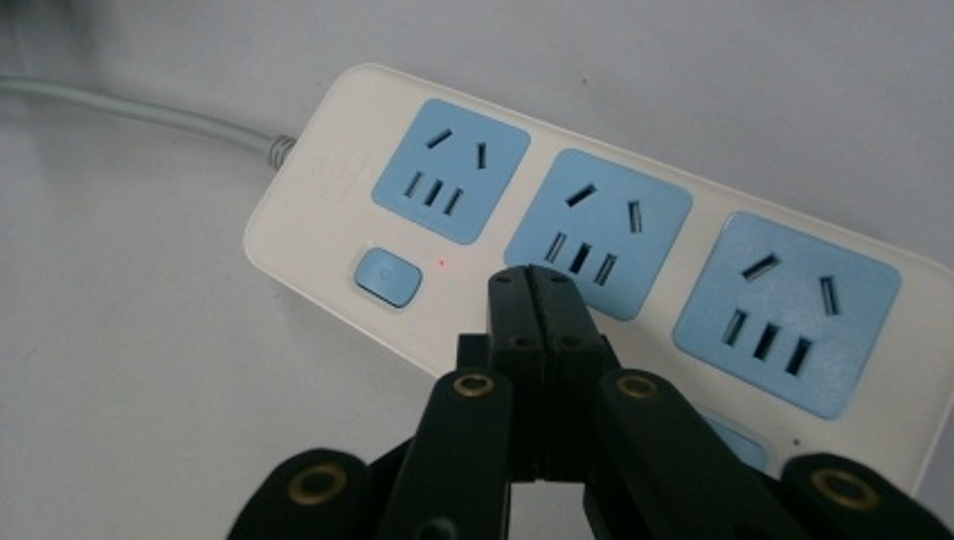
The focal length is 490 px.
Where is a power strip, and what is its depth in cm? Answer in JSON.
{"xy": [784, 313], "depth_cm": 10.0}
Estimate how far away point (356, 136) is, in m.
0.140
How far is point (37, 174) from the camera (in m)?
0.219
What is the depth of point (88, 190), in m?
0.207
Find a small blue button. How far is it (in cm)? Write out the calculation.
Position in the image: (385, 275)
Opposite edges: (377, 296), (399, 257)
Size in the image = √((399 - 377)² + (296 - 257)²) = 45 px
True size ≈ 1.2 cm
Distance = focal length × true size / size in the image = 490 × 1.2 / 45 = 13.1 cm
